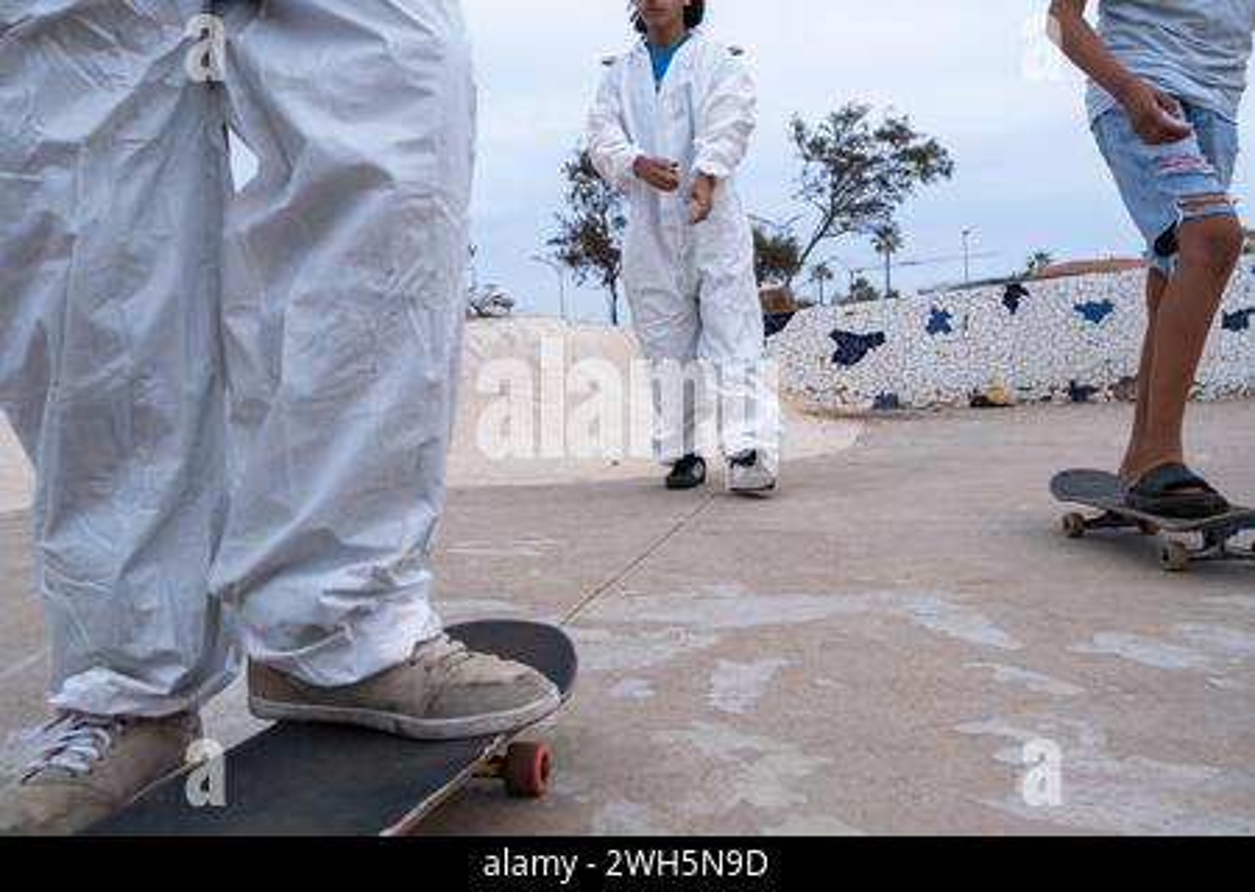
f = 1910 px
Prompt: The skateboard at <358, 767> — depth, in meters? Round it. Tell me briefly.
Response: Measured from the camera, the skateboard at <358, 767> is 2.0 metres away.

